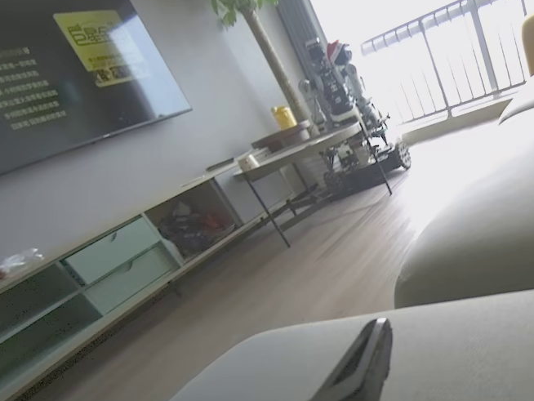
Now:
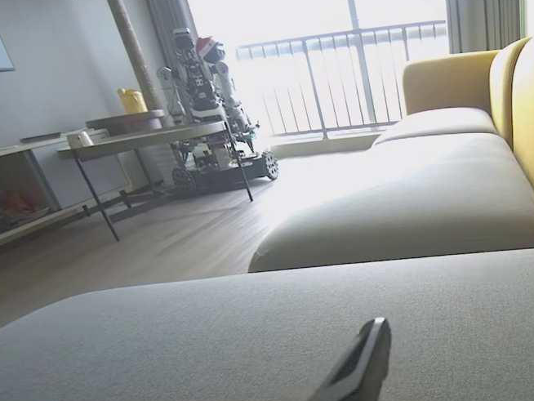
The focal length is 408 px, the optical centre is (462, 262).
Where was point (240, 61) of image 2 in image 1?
[366, 56]
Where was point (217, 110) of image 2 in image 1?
[352, 111]
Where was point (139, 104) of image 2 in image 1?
[289, 119]
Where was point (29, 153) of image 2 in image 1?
[213, 180]
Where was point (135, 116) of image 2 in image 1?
[288, 131]
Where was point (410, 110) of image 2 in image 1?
[533, 69]
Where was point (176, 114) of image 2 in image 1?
[320, 122]
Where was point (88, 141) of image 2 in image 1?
[254, 163]
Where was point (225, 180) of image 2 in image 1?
[367, 177]
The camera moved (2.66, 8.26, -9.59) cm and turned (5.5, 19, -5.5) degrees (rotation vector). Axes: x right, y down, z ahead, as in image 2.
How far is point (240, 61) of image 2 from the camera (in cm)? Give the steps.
Match in image 1: (366, 56)
Lens distortion: small
Without the rotation = (366, 56) rotated by (-5.5, -19, 5.5) degrees = (236, 64)
Disparity in x = 236 − 240 = -4 px, too small to triangulate
Depth ≈ 343.5 cm
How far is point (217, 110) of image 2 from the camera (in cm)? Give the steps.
Match in image 1: (352, 111)
Lens distortion: small
Without the rotation = (352, 111) rotated by (-5.5, -19, 5.5) degrees = (210, 117)
Disparity in x = 210 − 217 = -7 px, too small to triangulate
Depth ≈ 252.4 cm
